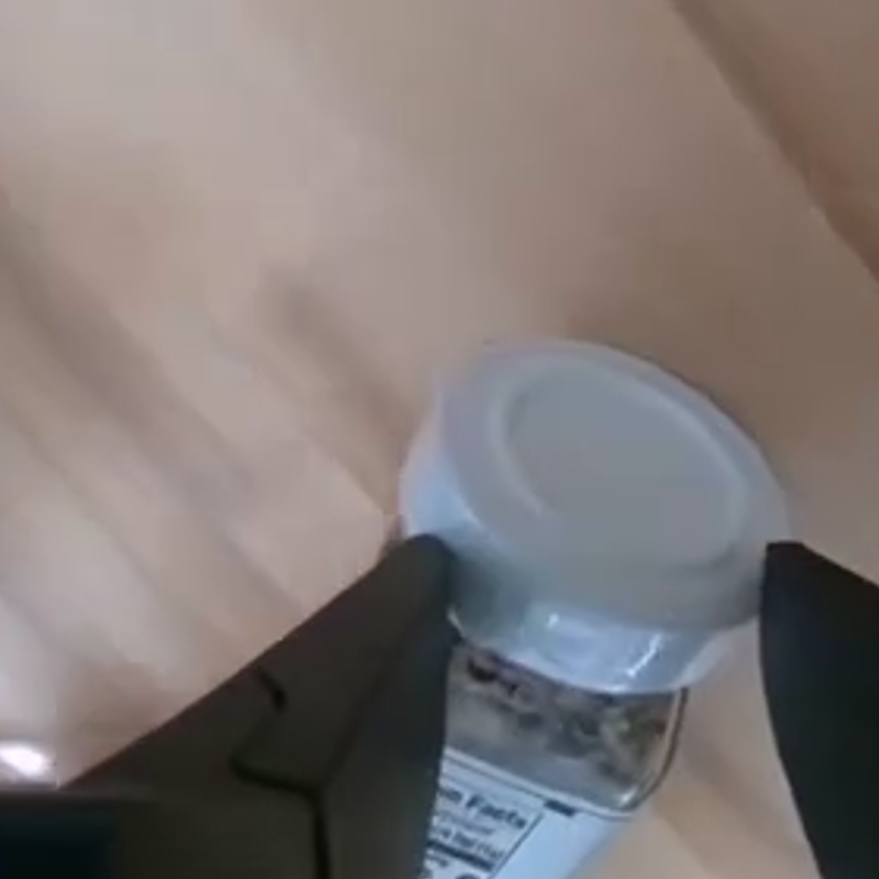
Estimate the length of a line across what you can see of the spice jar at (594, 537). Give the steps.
True size: about 5.8 cm
Edge pixels: (592, 345), (599, 851)
Size in pixels = sqrt((599 - 592)^2 + (851 - 345)^2) = 506 px
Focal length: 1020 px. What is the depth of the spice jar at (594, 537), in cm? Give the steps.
Distance = focal length * true size / size in pixels = 1020 * 5.8 / 506 = 11.7 cm
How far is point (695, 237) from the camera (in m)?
0.118
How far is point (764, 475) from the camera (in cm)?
12.1
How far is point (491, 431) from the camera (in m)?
0.112
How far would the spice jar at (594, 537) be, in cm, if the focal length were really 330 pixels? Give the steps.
Distance = focal length * true size / size in pixels = 330 * 5.8 / 506 = 3.8 cm
